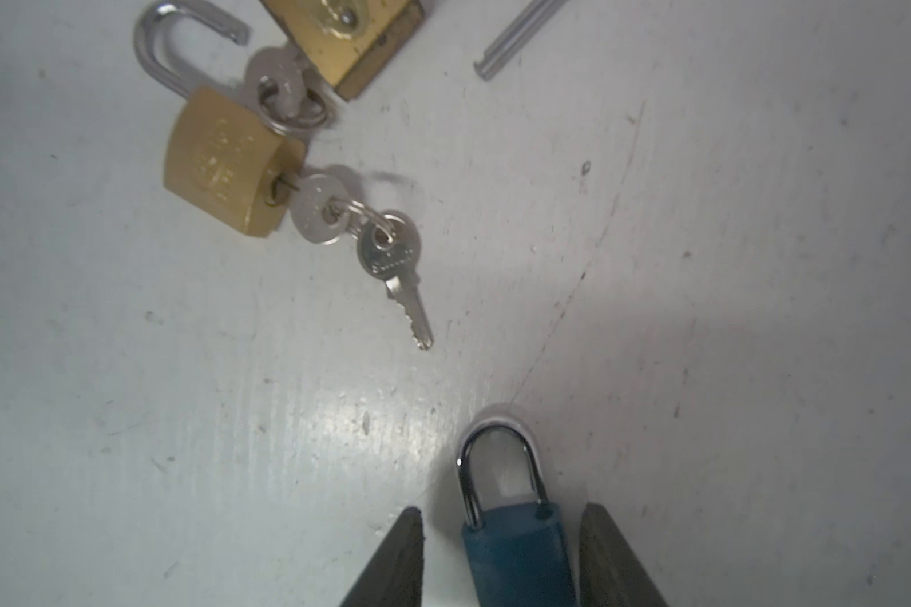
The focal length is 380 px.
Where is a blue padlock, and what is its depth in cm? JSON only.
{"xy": [516, 547], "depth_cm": 8.4}
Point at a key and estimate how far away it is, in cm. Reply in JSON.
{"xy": [386, 254], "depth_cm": 9.3}
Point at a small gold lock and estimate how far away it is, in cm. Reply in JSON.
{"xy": [340, 2], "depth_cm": 7.9}
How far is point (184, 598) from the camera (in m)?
0.112
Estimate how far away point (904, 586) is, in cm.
8.8
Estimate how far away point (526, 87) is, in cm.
8.6
